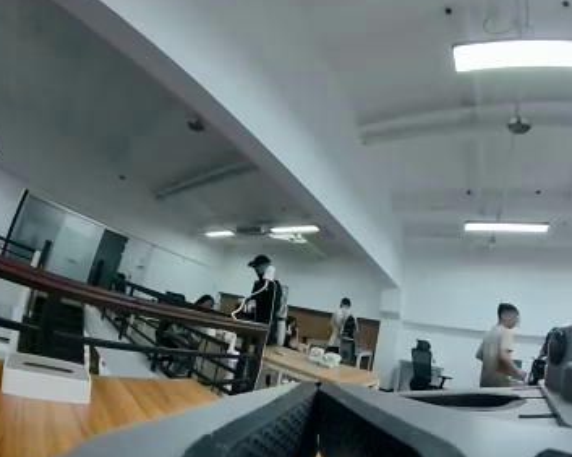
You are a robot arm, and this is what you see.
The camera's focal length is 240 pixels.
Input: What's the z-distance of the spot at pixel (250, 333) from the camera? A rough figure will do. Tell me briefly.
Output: 156 centimeters from the camera.
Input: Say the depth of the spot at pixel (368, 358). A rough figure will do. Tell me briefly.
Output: About 423 centimeters.
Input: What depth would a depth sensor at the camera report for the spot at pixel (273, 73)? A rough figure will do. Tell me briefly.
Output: 180 centimeters from the camera.
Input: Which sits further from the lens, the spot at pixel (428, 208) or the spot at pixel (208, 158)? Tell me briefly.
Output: My answer is the spot at pixel (208, 158).
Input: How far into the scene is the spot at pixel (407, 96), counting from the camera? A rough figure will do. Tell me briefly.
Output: Depth: 239 centimeters.
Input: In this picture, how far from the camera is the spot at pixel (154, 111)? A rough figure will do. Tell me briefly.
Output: Maybe 347 centimeters.
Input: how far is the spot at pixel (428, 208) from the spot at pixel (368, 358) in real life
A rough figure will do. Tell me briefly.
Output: Around 311 centimeters, point to point.
